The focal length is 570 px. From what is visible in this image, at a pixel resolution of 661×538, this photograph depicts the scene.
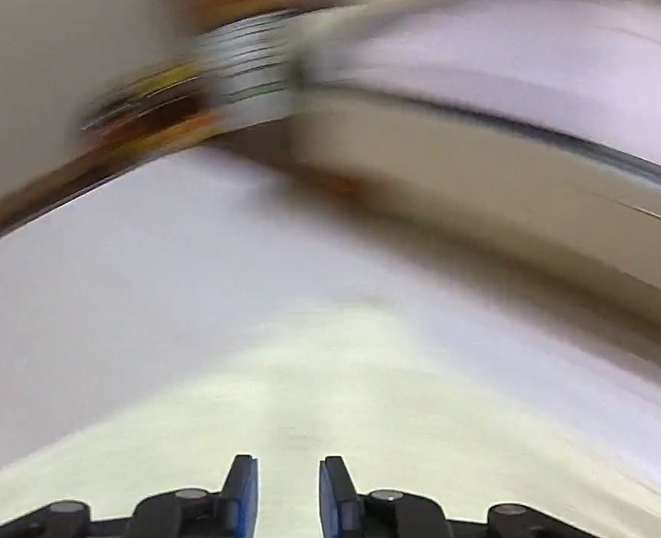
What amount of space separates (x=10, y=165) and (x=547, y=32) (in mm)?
1921

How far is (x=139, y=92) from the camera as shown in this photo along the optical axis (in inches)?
76.74

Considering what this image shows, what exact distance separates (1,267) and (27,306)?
7.4 centimetres

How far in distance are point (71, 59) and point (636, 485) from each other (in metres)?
2.159

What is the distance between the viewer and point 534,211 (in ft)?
1.082

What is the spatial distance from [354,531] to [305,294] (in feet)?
0.821

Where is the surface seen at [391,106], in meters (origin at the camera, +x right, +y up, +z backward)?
(0.041, 0.107, -0.363)

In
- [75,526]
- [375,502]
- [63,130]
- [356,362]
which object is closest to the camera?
[75,526]

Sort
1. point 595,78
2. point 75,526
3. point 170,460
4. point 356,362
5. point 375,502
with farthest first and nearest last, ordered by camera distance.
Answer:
1. point 595,78
2. point 356,362
3. point 170,460
4. point 375,502
5. point 75,526

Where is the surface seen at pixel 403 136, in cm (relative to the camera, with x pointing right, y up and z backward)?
(4.9, 8.9, -37.1)

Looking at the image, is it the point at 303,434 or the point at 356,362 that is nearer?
the point at 303,434

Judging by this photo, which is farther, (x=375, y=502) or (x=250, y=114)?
(x=250, y=114)

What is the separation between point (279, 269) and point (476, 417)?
0.166 m

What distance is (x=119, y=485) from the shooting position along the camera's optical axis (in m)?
0.233

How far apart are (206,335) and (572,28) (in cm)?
52.2

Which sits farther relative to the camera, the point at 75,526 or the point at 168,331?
the point at 168,331

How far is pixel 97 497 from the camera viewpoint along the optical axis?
22.9 cm

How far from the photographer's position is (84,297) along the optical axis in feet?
1.171

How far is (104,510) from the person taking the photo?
0.730 feet

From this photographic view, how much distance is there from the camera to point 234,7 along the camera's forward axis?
1.996 metres

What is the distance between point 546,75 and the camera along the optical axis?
40.6cm

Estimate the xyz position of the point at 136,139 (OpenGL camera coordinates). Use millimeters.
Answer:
(-693, 487, -1963)

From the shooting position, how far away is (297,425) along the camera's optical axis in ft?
0.844
